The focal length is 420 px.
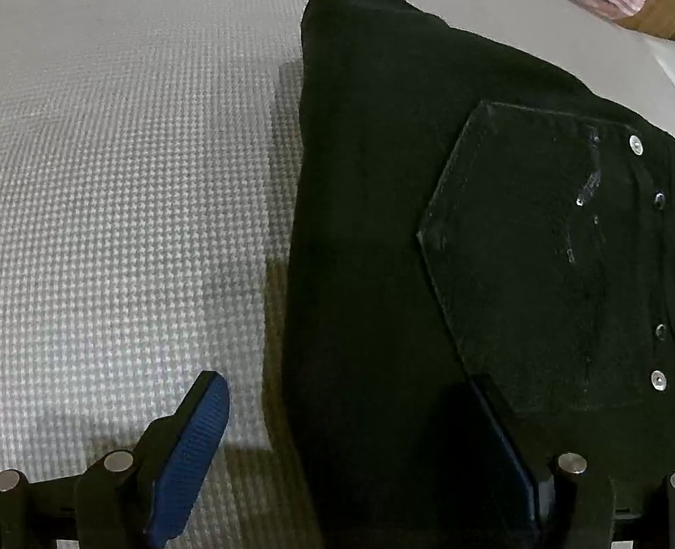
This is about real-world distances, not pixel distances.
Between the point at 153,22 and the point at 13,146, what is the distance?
0.097 metres

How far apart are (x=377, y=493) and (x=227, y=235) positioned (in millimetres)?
97

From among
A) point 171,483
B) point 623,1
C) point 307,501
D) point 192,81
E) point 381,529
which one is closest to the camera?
point 171,483

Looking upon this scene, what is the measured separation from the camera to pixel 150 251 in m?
0.131

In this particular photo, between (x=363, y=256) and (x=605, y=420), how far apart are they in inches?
4.36

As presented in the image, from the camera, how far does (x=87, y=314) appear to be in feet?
0.382

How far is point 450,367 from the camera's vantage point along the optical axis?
109 mm

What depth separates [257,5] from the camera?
0.197 m

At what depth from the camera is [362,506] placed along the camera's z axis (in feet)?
0.307

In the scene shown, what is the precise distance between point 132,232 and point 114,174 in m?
0.026

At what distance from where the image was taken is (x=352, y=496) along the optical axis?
94mm

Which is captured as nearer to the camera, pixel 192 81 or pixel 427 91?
pixel 427 91

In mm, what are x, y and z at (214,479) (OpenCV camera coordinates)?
(-37, 61, 110)

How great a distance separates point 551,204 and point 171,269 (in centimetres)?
13.4

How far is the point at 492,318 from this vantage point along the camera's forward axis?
118mm

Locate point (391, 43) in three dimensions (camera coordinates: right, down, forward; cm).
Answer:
(1.8, -7.9, 12.6)

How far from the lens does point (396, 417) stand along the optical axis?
0.101 metres

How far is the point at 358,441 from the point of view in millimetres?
98

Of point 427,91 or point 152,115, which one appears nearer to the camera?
point 427,91

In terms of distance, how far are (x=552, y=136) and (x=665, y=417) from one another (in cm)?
13.0

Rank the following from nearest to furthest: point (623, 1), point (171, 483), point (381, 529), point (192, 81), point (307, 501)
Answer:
point (171, 483) → point (381, 529) → point (307, 501) → point (192, 81) → point (623, 1)

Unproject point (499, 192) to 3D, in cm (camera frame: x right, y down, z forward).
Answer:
(5.3, -2.7, 12.6)

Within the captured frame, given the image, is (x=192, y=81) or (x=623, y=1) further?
(x=623, y=1)
